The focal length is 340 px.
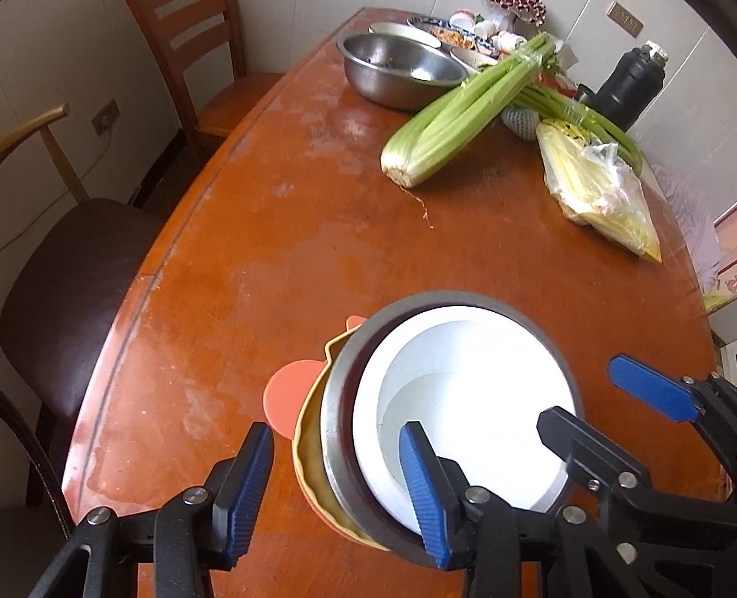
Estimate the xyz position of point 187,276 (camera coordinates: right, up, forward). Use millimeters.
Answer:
(-131, 20, 222)

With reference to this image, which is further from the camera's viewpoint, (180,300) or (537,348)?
(180,300)

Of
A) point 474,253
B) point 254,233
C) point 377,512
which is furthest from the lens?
point 474,253

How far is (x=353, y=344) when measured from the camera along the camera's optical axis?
0.499 feet

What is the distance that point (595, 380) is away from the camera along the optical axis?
0.26 meters

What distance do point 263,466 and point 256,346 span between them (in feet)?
0.42

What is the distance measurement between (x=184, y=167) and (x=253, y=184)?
1144 millimetres

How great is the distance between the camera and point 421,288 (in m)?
0.26

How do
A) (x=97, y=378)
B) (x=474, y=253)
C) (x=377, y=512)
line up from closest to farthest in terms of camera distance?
1. (x=377, y=512)
2. (x=97, y=378)
3. (x=474, y=253)

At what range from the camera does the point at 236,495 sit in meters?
0.07

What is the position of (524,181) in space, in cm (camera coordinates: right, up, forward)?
(19.0, 14.7, 36.3)

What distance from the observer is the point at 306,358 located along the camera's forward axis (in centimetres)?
21.4

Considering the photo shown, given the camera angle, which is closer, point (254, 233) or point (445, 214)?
point (254, 233)

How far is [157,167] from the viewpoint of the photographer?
104.5 cm

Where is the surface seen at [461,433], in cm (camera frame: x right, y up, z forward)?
(4.9, -6.8, 16.0)

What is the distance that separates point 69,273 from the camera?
47.8 cm

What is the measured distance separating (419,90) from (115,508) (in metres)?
0.46

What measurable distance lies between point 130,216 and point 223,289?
1.774 ft

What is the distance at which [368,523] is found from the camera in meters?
0.12

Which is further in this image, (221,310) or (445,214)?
(445,214)

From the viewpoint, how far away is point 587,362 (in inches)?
10.47

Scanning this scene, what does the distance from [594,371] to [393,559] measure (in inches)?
9.53

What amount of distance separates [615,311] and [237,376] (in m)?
0.38
